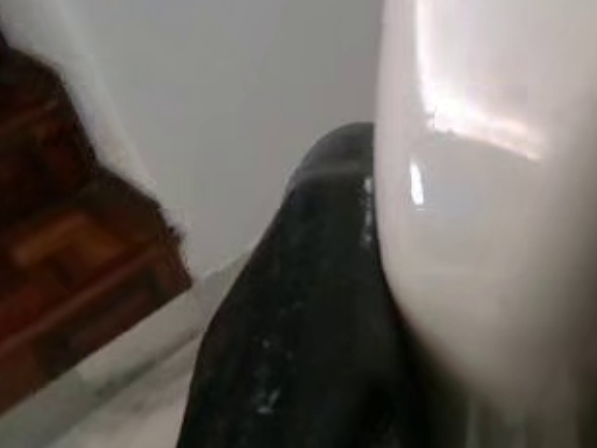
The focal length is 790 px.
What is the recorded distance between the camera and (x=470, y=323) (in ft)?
0.199

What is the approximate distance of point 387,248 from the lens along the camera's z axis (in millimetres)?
63

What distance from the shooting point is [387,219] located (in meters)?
0.062

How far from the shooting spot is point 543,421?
0.065 meters

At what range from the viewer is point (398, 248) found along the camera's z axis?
62 millimetres

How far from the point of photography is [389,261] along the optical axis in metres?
0.063

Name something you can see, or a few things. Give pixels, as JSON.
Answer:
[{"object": "dustpan handle", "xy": [561, 43]}]

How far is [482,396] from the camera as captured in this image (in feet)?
0.210

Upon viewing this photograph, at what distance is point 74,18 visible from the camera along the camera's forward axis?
38.96 inches
